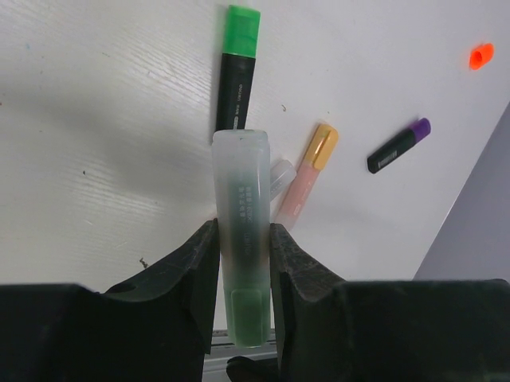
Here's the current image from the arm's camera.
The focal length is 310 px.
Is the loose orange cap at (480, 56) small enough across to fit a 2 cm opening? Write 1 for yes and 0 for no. 0
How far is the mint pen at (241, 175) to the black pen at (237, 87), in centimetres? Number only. 13.2
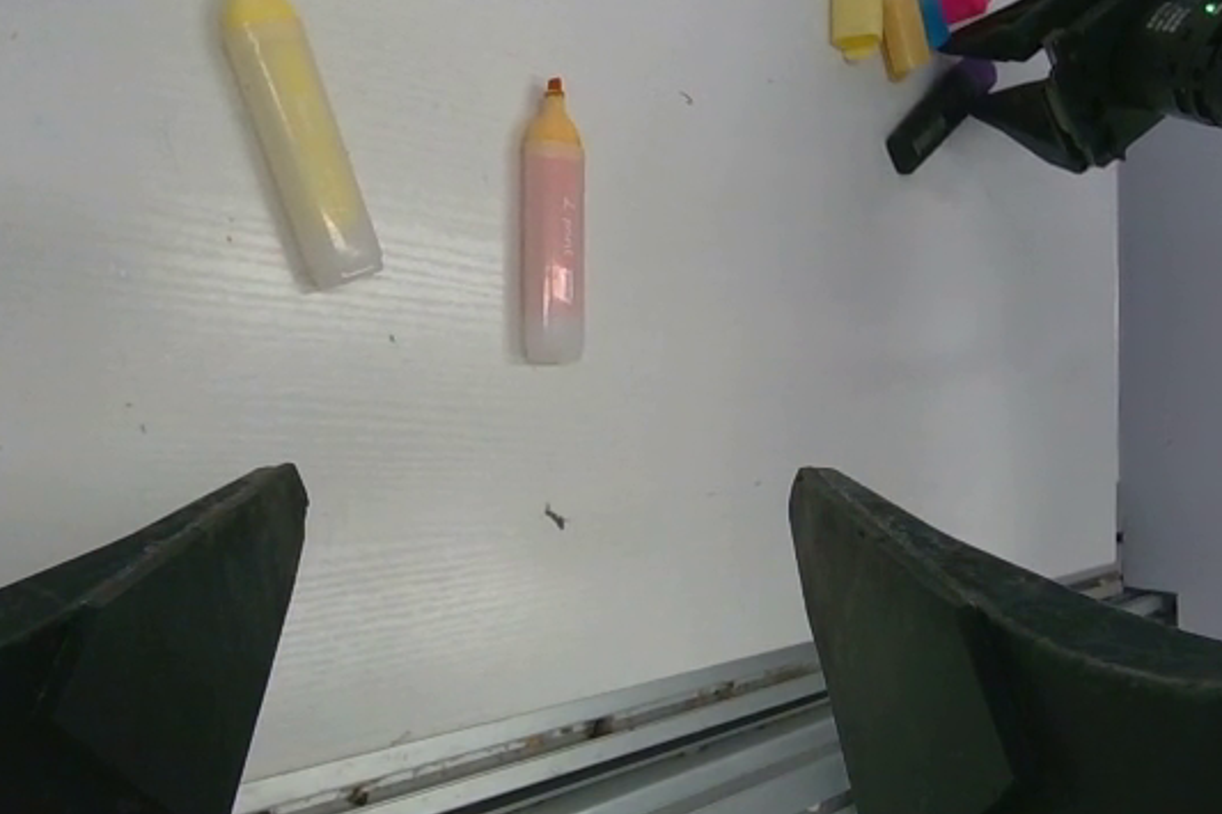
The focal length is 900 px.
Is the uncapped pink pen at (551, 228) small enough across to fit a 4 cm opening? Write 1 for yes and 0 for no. 1
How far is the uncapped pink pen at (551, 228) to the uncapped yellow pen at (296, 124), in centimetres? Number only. 9.6
